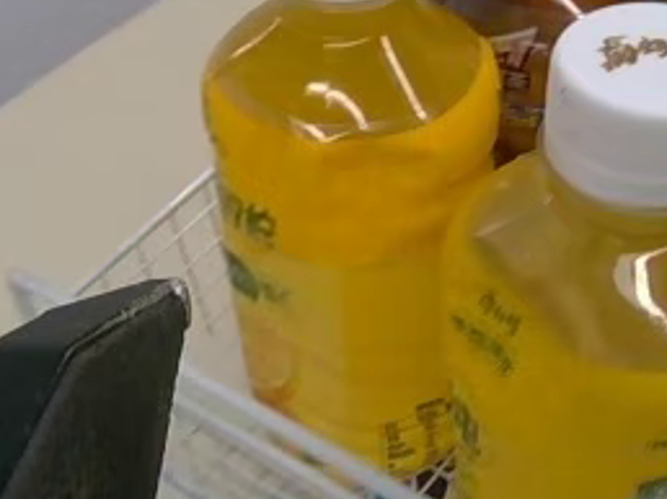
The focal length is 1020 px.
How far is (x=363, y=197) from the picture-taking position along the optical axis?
0.658 ft

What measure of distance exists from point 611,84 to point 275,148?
76 mm

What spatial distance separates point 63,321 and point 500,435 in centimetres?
11.2

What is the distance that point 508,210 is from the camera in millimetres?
174

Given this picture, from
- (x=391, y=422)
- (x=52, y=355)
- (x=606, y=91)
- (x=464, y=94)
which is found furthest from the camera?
(x=391, y=422)

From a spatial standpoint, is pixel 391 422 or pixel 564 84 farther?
pixel 391 422

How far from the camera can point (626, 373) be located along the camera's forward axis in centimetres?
15.6

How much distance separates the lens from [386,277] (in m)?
0.216

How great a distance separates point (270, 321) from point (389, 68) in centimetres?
7.1

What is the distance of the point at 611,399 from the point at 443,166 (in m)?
0.062

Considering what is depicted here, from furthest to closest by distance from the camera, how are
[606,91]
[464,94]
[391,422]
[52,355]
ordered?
[391,422] > [464,94] > [606,91] > [52,355]

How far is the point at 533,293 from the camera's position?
0.164m

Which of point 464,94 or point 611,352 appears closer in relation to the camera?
point 611,352

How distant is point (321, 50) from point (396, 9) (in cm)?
1.7

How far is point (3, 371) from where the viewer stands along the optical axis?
3.09 inches

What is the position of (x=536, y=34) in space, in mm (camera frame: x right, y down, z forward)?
(45, -47, 221)

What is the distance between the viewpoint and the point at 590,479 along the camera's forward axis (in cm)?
17.4

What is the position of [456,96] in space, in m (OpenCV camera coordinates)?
(0.025, -0.030, 0.200)

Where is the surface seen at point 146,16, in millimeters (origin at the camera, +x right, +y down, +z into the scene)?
(-130, -164, 730)

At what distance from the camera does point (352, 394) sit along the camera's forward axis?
0.797 feet

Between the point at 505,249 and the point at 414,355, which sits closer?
the point at 505,249

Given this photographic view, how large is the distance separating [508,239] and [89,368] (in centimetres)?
10.3

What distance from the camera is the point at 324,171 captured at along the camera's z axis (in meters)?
0.199
